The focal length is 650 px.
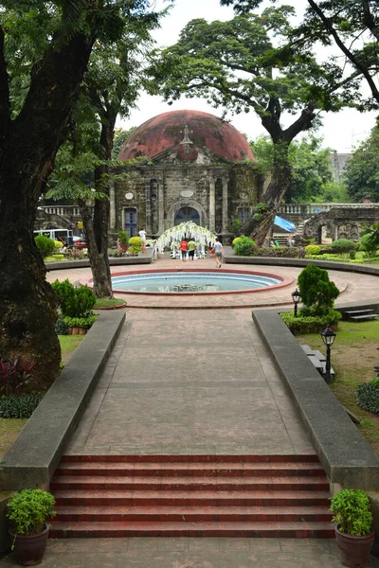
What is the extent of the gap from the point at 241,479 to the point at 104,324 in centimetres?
733

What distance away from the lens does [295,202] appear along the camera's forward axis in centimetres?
5197

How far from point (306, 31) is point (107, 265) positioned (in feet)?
28.1

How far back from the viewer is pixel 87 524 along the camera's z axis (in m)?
7.63

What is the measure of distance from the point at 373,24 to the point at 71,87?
627 centimetres

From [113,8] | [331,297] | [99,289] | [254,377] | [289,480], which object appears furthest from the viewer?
[99,289]

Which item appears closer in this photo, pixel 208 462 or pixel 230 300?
pixel 208 462

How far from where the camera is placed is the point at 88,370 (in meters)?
11.2

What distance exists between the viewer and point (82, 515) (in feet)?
25.2

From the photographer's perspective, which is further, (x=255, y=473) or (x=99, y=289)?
(x=99, y=289)

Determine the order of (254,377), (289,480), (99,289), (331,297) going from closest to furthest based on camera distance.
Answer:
(289,480) < (254,377) < (331,297) < (99,289)

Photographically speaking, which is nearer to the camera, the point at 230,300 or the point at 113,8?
the point at 113,8

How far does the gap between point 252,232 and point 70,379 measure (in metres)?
25.8

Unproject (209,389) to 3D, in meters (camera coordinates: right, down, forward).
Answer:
(0.35, 1.80, 11.01)

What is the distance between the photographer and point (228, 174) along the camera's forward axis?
125 ft

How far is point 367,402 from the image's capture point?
33.3ft

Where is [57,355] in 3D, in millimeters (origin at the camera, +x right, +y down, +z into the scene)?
(-2199, 1190, 10750)

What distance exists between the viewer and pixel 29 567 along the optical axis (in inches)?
271

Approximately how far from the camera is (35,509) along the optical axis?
6863 mm

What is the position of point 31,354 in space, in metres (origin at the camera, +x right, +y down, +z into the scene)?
(-2.55, 1.14, 10.43)

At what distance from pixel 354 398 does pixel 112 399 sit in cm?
398

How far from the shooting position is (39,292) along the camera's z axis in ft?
34.9

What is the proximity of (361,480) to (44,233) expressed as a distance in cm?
3389
